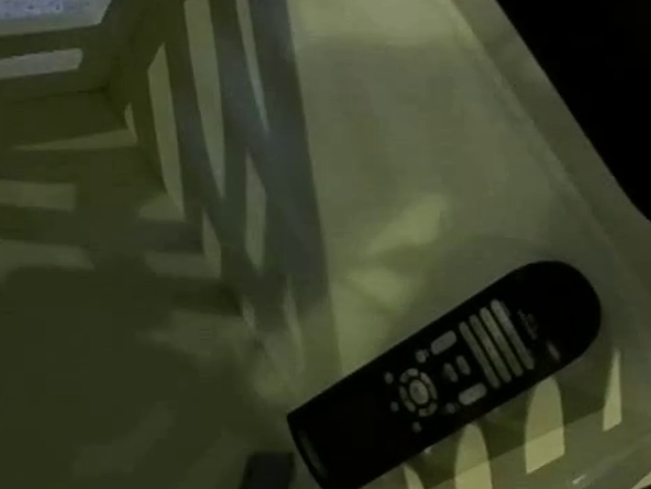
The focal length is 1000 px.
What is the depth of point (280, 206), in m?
0.593
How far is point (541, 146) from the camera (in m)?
0.454
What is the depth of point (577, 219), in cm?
45.4
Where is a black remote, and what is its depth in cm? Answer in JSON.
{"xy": [442, 377], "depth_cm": 51.5}
